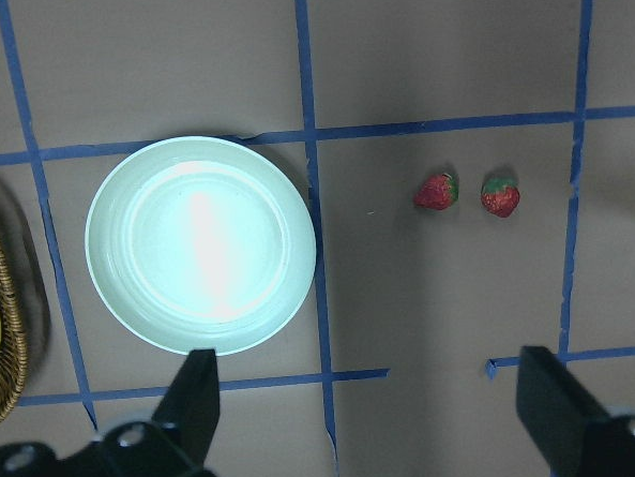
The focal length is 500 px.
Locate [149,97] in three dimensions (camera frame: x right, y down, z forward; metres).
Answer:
(-0.141, -0.119, 0.425)

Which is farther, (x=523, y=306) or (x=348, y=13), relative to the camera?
(x=523, y=306)

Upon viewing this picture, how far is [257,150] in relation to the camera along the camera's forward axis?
1.436 feet

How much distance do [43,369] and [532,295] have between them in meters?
0.48

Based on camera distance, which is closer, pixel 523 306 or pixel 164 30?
pixel 164 30

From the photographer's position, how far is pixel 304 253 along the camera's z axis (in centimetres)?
44.6

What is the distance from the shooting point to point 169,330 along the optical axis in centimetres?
46.5

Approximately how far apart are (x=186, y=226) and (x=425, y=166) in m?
0.22

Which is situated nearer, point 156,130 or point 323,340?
point 156,130

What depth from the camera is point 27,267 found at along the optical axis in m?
0.46

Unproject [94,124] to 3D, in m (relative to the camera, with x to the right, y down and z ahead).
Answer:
(-0.189, -0.096, 0.430)

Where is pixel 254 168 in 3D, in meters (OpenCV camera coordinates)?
(-0.053, -0.059, 0.427)

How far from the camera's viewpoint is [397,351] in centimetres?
49.2

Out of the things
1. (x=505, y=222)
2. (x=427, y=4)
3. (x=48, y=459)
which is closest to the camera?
(x=48, y=459)

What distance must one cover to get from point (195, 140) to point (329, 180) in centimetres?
11.9

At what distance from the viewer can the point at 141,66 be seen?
0.42 meters

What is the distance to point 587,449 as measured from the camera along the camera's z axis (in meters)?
0.10

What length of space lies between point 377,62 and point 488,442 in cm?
39.9

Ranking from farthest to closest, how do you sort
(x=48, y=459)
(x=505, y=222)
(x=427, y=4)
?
1. (x=505, y=222)
2. (x=427, y=4)
3. (x=48, y=459)

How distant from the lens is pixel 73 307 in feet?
1.55

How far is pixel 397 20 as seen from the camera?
41.3cm

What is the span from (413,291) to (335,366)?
10.8 cm

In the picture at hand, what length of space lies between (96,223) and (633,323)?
51.7 cm
